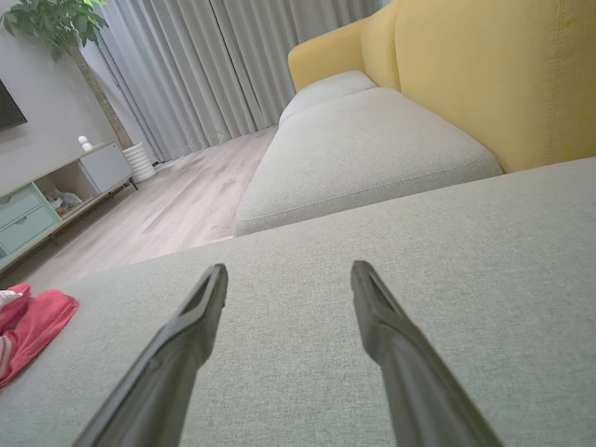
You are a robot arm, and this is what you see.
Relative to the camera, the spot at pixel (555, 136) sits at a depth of 50.0 centimetres.
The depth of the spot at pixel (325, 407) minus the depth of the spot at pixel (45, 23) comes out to -236.9 centimetres.
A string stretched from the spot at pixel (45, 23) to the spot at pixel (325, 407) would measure 372.1 centimetres.
